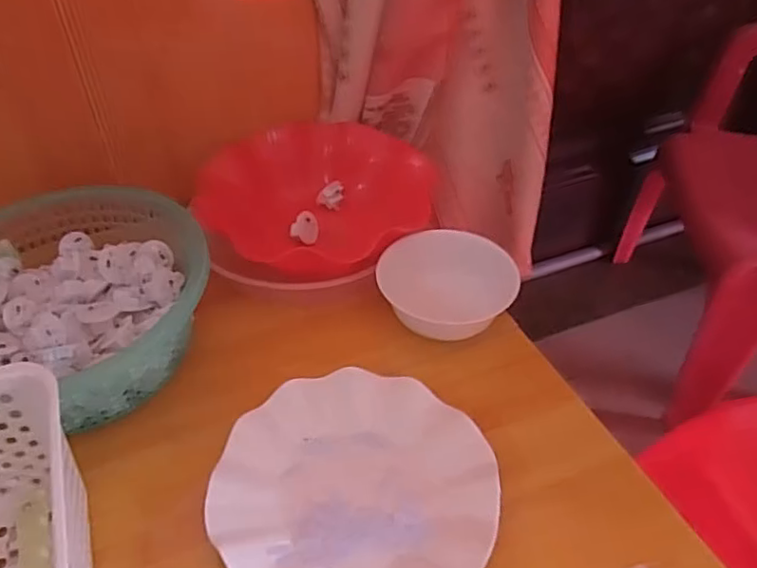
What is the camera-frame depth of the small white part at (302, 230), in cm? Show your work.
Edge pixels: (305, 210), (305, 245)
Real span parallel to the image plane ≈ 3.5 cm
Apparent span = 245 - 210 = 35 px
Focal length ≈ 620 px
Depth = focal length * real span / apparent span = 620 * 3.5 / 35 = 62.0 cm
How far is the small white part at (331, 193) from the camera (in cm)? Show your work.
Edge pixels: (339, 181), (325, 207)
Real span parallel to the image plane ≈ 3.2 cm
Apparent span = sqrt((339 - 325)^2 + (207 - 181)^2) = 30 px
Depth = focal length * real span / apparent span = 620 * 3.2 / 30 = 66.1 cm
